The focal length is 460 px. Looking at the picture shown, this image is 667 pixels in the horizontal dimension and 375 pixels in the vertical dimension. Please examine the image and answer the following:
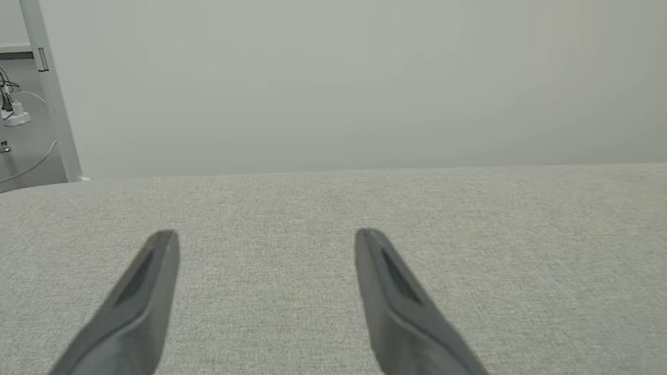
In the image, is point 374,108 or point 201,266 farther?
point 374,108

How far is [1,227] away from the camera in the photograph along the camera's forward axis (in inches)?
14.53

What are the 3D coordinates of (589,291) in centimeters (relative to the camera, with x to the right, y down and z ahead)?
(16.3, 6.8, 32.0)

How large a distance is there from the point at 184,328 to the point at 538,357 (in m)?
0.20

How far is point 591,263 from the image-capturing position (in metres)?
0.35

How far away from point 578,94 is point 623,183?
309 mm

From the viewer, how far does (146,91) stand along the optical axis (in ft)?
2.17

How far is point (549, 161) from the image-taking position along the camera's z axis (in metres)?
0.80

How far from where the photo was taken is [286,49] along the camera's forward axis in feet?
2.16

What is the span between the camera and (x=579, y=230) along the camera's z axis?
1.270 ft

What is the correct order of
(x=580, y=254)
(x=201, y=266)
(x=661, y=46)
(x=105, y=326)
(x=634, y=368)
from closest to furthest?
1. (x=105, y=326)
2. (x=634, y=368)
3. (x=201, y=266)
4. (x=580, y=254)
5. (x=661, y=46)

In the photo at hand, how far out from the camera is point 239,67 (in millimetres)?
660

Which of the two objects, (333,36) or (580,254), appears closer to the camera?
(580,254)

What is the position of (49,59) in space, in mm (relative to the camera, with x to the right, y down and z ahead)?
(-416, -194, 616)

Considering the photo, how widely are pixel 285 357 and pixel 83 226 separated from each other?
23.2 centimetres

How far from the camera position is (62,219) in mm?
378

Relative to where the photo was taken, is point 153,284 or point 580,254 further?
point 580,254

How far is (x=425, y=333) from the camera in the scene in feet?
0.26

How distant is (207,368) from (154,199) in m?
0.22

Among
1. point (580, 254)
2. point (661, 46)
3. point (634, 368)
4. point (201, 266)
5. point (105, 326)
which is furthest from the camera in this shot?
point (661, 46)

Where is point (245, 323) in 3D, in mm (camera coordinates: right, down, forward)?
(-54, 84, 275)

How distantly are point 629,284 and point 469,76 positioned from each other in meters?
0.45

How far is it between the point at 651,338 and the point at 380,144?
499mm
